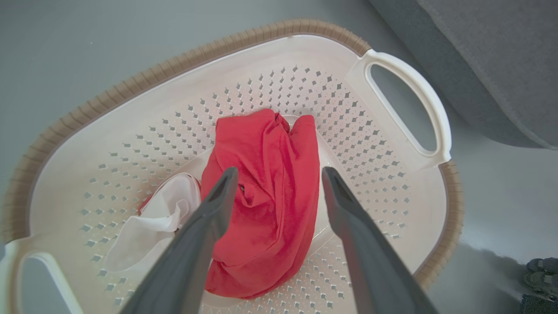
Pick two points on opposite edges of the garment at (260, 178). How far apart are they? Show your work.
Physical size ~ 21.1 cm
Edge pixels: (251, 298), (266, 109)
Apparent size = sqrt((266 - 251)**2 + (298 - 109)**2) = 190 px
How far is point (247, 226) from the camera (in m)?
0.213
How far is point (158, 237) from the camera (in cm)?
21.3
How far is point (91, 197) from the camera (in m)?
0.172
